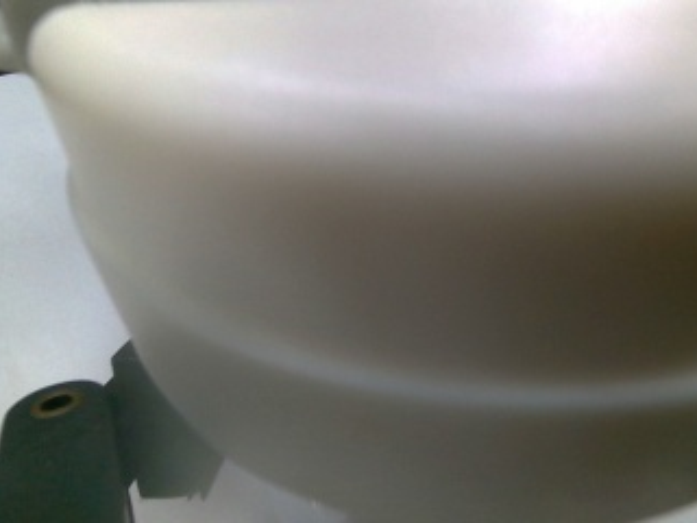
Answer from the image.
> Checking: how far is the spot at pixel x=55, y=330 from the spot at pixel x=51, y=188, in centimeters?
10.0 cm
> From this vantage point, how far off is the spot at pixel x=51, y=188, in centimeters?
23.7 cm
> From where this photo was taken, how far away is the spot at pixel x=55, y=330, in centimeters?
16.8 cm
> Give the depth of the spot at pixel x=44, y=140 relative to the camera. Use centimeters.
27.5 cm
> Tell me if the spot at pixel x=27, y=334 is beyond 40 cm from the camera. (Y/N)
N
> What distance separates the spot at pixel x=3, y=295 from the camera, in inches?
7.2 in
